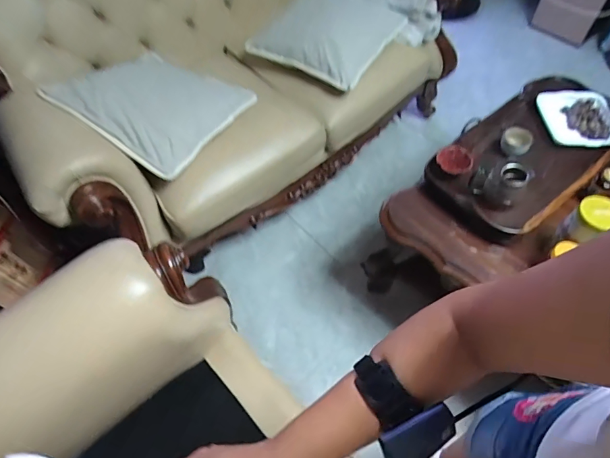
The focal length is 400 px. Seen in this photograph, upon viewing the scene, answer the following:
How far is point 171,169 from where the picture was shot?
1108 millimetres

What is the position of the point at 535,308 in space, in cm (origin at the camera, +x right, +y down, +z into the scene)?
(17.9, 6.2, 30.9)

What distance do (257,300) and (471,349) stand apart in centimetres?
115.7

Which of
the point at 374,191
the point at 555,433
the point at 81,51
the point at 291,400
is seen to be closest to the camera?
the point at 555,433

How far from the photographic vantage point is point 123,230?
112.9cm

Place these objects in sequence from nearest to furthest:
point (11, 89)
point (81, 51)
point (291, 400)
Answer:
point (291, 400) < point (11, 89) < point (81, 51)

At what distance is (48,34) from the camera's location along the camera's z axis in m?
1.243

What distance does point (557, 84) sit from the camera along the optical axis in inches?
51.16

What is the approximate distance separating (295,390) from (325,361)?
15.1cm

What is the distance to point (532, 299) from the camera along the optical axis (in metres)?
0.313

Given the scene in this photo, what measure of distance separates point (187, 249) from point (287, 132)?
0.558m

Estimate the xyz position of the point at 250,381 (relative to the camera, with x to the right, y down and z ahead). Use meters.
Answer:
(-0.140, 0.387, 1.010)

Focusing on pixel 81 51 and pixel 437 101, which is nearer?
pixel 81 51

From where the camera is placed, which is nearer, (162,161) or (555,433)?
(555,433)

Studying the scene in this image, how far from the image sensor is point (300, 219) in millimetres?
1700

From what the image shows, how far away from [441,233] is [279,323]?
2.250 ft

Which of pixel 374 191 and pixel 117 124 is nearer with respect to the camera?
pixel 117 124

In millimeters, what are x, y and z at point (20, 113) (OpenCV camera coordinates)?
(-808, -329, 1129)

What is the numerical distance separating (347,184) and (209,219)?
69.1cm

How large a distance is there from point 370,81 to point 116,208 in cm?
94.8

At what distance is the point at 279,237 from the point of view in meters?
1.617

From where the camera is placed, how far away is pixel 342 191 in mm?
1771

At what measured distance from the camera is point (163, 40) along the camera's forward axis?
1.490m
